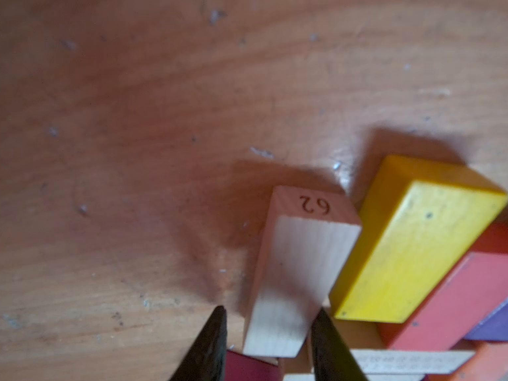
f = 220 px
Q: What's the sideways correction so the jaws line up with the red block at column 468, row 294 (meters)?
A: Right 0.07 m.
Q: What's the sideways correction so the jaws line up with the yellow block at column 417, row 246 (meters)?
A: Right 0.04 m.
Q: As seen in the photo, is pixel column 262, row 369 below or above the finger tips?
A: Below.
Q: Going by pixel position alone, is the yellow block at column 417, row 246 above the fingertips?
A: Yes.
